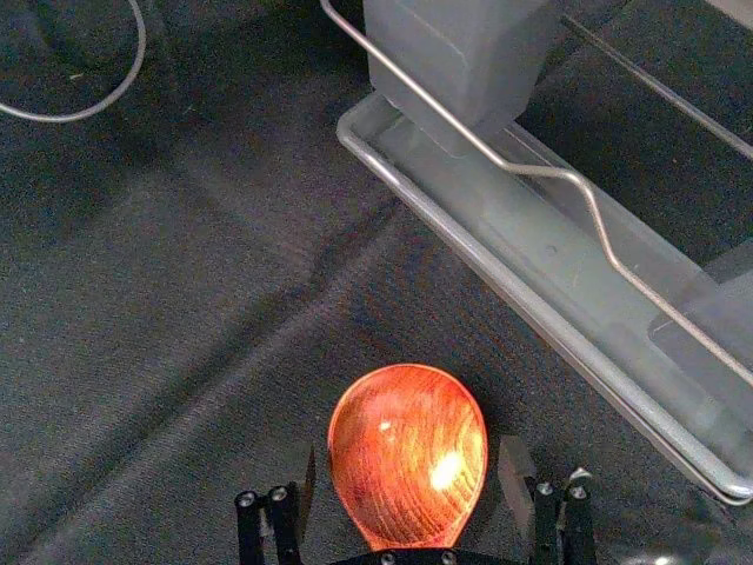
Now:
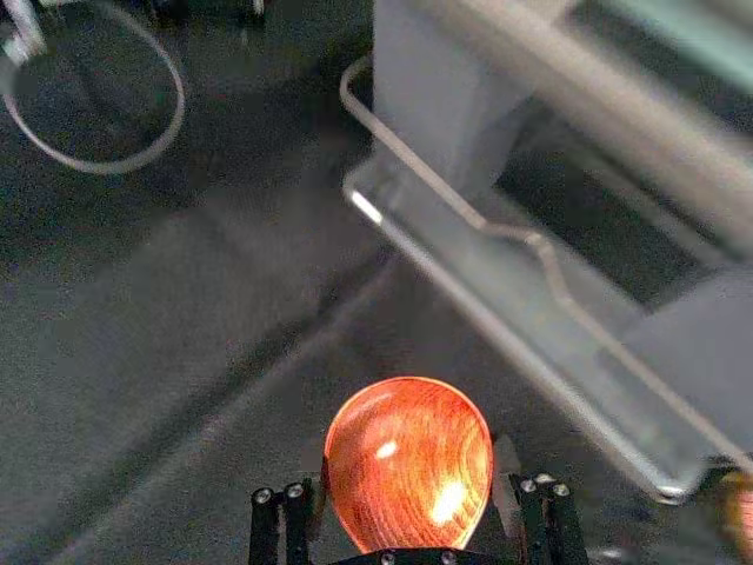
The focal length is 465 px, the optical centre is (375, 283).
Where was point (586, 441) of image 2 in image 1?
[629, 428]
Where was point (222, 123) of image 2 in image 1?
[197, 61]
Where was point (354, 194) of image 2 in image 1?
[350, 140]
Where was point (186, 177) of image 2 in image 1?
[156, 126]
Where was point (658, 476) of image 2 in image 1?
[717, 471]
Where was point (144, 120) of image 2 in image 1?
[105, 67]
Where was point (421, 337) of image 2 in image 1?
[432, 306]
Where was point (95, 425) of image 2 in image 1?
[61, 414]
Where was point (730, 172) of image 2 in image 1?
out of view
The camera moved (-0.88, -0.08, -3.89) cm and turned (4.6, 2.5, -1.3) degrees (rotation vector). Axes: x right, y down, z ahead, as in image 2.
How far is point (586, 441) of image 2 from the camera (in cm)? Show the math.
In image 1: (629, 428)
Lens distortion: small
Corrected for the turn = (629, 428) rotated by (-4.6, -2.5, 1.3) degrees = (606, 472)
Shift in y = 472 - 441 = 31 px
Pixels from centre = 472 - 283 = 189 px
Depth = (focal length · move down - pixels from centre · move ahead) / shift = (465 · (-0.08) - 189 · (-3.89)) / 31 = (-37.2 - (-735.21)) / 31 = 698.01 / 31 = 22.5 cm
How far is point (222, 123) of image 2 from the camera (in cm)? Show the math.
In image 1: (197, 61)
Lens distortion: small
Corrected for the turn = (197, 61) rotated by (-4.6, -2.5, 1.3) degrees = (185, 98)
Shift in x = 185 - 222 = -37 px
Pixels from centre = 185 - 375 = -190 px
Depth = (focal length · move right - pixels from centre · move ahead) / shift = (465 · (-0.88) - (-190) · (-3.89)) / (-37) = (-409.2 - 739.1) / (-37) = -1148.3 / (-37) = 31.0 cm
